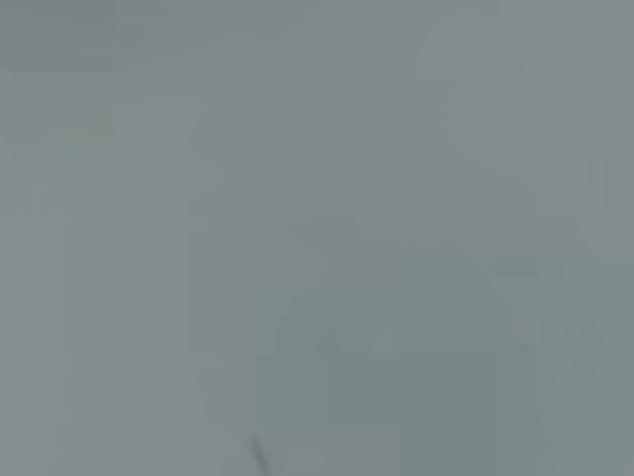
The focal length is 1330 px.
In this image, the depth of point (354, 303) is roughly 0.378 meters.
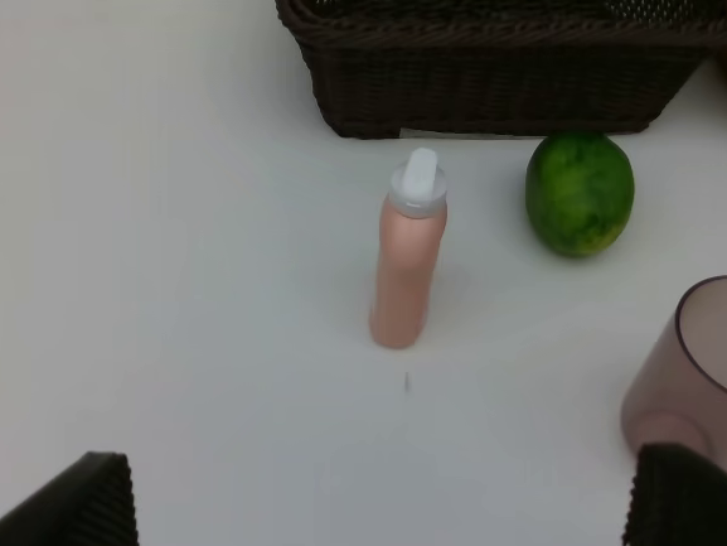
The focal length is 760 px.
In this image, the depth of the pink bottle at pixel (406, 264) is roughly 0.371 meters.
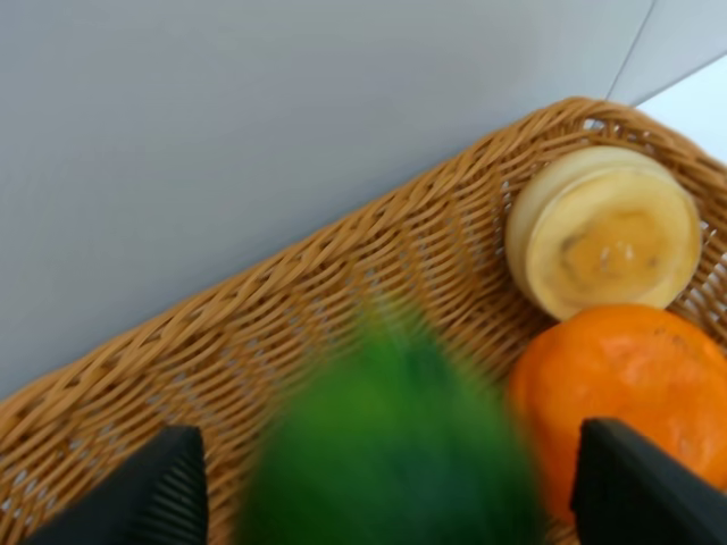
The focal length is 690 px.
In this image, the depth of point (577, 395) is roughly 0.211 meters.
